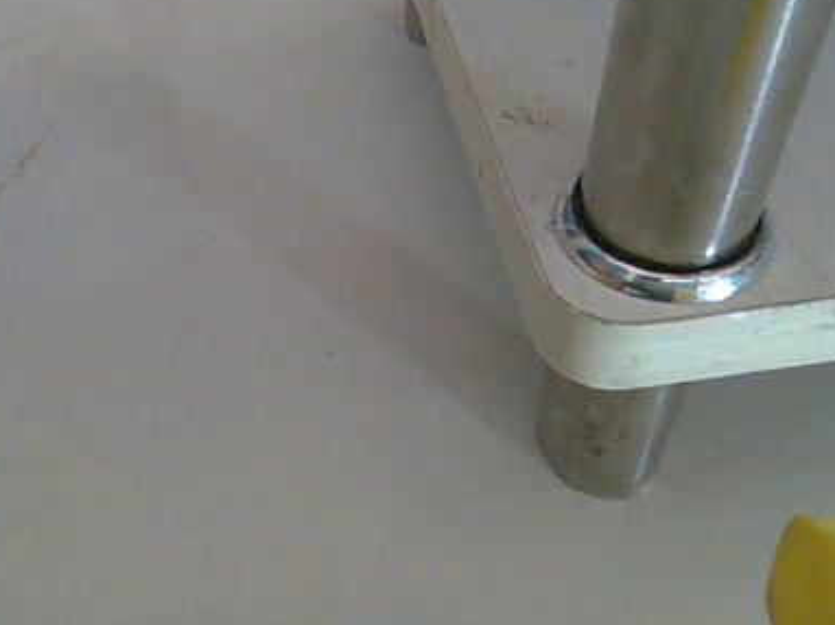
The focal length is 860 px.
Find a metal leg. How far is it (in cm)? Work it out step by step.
Position in the image: (600, 433)
Opposite edges: (537, 429), (663, 444)
Span in the image = √((663 - 537)² + (444 - 429)²) = 127 px
Physical span ≈ 2.4 cm
Depth = focal length · physical span / span in the image = 860 · 2.4 / 127 = 16.3 cm
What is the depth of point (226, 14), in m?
0.30
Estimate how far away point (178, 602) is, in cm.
16.0
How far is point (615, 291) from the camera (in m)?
0.12
